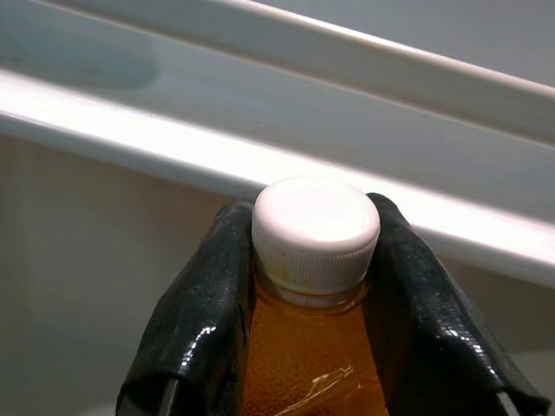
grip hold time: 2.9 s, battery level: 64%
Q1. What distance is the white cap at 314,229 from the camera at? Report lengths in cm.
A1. around 6.9 cm

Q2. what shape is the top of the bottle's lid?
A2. round

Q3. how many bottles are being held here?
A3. there's just one bottle.

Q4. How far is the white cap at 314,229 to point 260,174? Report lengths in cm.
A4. around 5.2 cm

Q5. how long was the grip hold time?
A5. 2.9 s

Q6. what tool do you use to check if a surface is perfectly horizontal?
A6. a spirit level

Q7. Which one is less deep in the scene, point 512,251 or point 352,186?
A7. point 352,186

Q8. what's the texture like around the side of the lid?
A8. it has fine vertical ridges all the way around.

